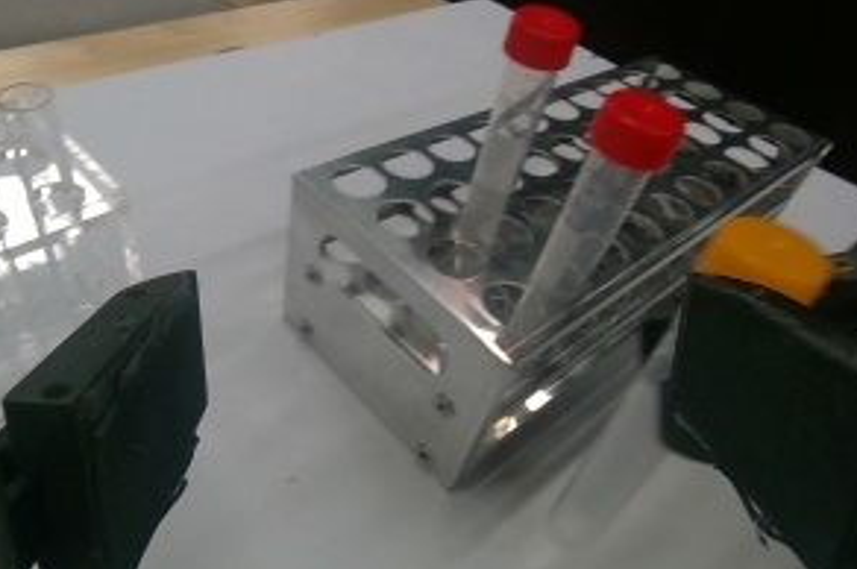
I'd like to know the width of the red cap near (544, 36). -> 0.02 meters
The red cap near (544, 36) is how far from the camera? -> 0.18 meters
